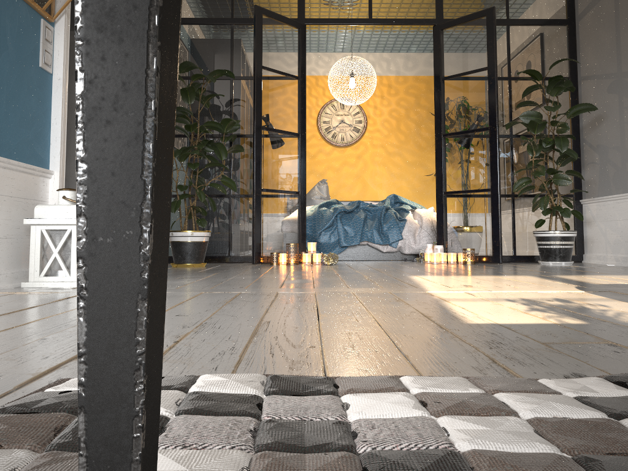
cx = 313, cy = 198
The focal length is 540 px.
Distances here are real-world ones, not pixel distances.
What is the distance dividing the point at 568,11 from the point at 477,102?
145 centimetres

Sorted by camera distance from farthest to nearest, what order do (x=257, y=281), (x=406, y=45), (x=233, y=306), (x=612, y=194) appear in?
(x=406, y=45) → (x=612, y=194) → (x=257, y=281) → (x=233, y=306)

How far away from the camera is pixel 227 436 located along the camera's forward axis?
0.54 meters

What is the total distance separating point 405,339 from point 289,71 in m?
4.21

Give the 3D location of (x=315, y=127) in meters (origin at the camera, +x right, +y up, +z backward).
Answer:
(0.02, 1.03, -7.93)

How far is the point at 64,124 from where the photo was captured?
121 inches

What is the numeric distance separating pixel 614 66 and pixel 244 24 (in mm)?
3375

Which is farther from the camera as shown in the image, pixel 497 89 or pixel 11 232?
pixel 497 89

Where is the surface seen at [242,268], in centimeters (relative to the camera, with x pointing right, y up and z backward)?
(-56, -54, -423)

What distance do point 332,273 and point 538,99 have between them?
307 cm

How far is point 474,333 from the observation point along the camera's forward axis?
129 centimetres

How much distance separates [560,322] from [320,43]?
672cm

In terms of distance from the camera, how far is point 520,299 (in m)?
2.02

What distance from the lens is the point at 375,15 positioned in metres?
5.33

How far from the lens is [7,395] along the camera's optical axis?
0.79 metres

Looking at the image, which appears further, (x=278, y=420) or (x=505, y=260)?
(x=505, y=260)

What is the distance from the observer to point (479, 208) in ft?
16.1

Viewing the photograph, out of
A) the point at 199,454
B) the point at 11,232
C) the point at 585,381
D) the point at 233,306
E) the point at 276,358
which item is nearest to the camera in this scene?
the point at 199,454

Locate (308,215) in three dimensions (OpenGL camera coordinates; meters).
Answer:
(-0.06, -0.18, -5.72)

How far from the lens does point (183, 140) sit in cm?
522

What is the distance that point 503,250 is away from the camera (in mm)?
5172

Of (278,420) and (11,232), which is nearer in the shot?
(278,420)

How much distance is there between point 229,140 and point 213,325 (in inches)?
152
